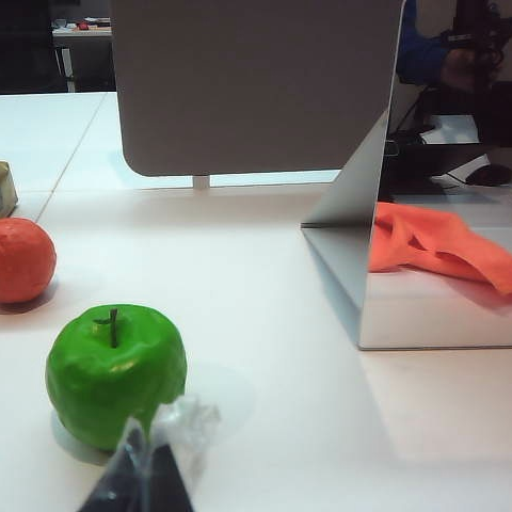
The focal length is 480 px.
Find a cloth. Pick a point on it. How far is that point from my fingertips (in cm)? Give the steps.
Where the fingertips would meet: pixel (146, 451), depth ≈ 9.5 cm
Cloth: pixel (425, 239), depth ≈ 32.0 cm
Forward = object depth - fingertip depth = 32.0 - 9.5 = 22.5 cm
Right of the fingertips ≈ 16.1 cm
Down from the fingertips ≈ -5.0 cm
Distance = √(forward² + right² + down²) = √(22.5² + 16.1² + (-5.0)²) = 28.1 cm
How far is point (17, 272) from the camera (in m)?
0.389
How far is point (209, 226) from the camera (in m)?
0.553
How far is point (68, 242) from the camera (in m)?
0.524
